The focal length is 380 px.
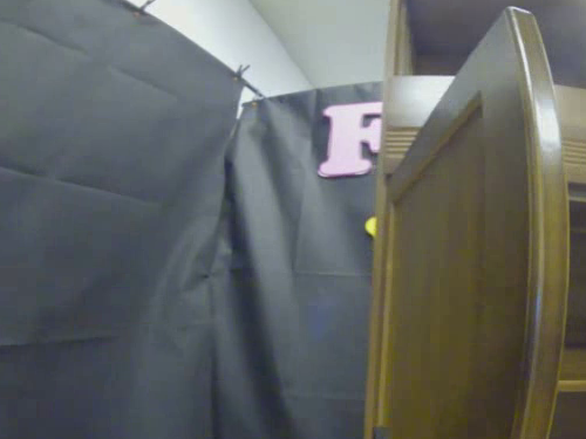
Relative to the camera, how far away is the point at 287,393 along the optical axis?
891 millimetres

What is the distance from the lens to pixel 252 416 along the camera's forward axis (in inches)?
35.00

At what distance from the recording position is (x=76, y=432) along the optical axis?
0.660 metres

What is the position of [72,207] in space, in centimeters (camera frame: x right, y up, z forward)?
(-54.1, 6.6, 80.8)

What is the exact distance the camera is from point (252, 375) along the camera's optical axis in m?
0.928

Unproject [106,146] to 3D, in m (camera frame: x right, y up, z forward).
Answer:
(-0.504, 0.245, 0.910)

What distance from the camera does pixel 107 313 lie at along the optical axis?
0.854 meters

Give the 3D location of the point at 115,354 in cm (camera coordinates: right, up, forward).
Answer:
(-47.6, -35.3, 83.5)

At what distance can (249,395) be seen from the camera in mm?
911

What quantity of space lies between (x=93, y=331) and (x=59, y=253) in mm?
232

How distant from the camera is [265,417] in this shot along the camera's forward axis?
34.68 inches

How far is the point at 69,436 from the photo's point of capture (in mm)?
638

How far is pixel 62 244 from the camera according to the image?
0.775 meters

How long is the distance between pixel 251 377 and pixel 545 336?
97.9 centimetres

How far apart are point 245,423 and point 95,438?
1.407ft
